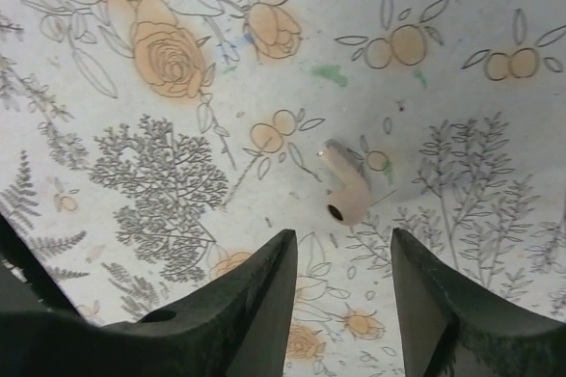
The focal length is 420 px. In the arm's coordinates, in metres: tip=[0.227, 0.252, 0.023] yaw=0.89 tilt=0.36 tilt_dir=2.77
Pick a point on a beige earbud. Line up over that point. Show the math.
Beige earbud: pixel (349, 201)
Spot straight below the gripper: (349, 205)
Offset right in the image ≈ -0.001 m
Offset up in the image ≈ 0.001 m
Image right, in the arm's axes = (cos(yaw), sin(yaw)) = (cos(0.89), sin(0.89)) = (0.629, 0.777)
Image up, in the arm's axes = (-sin(yaw), cos(yaw)) = (-0.777, 0.629)
Move = offset right · image right + offset up · image up = -0.001 · (0.629, 0.777) + 0.001 · (-0.777, 0.629) = (-0.001, 0.000) m
Target = tip + move = (0.227, 0.252) + (-0.001, 0.000) = (0.226, 0.252) m
Distance to move = √((-0.001)² + 0.000²) = 0.001 m
Lined up before moving (within 0.02 m)? 0.001 < 0.02, so yes
